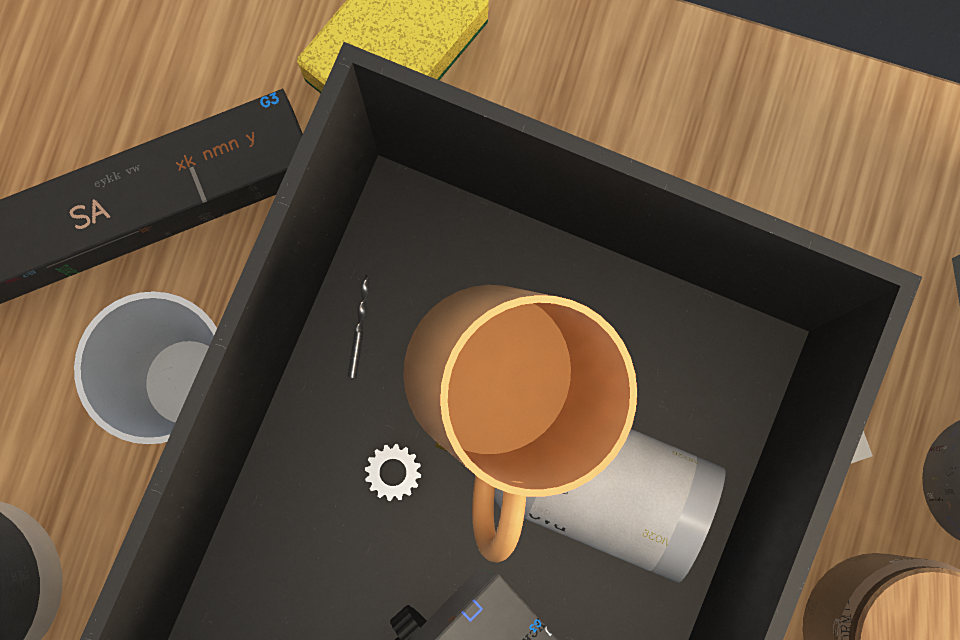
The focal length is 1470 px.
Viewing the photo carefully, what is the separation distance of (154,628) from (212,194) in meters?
0.215

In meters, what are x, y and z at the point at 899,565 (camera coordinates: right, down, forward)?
(0.194, 0.114, 0.680)

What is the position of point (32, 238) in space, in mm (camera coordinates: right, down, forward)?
(-225, -41, 736)

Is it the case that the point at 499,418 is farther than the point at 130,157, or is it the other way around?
the point at 130,157

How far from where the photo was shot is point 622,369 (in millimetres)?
615

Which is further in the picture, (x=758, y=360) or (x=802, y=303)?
(x=758, y=360)

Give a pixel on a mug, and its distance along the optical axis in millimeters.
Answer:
(519, 397), 695 millimeters

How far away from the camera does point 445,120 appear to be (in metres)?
0.648

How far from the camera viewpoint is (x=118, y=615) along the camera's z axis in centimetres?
60.6

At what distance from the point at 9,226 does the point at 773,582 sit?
0.411 m

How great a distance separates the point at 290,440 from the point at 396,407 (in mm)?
58

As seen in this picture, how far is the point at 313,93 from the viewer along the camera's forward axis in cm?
78.9

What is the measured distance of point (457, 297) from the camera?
67.1 centimetres

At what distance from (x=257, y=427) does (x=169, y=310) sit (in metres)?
0.087

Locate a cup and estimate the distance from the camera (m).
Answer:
(141, 364), 0.754 m

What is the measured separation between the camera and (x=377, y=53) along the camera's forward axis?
756 mm

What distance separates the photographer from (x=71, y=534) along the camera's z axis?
0.760 meters

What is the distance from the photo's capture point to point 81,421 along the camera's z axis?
0.767 m
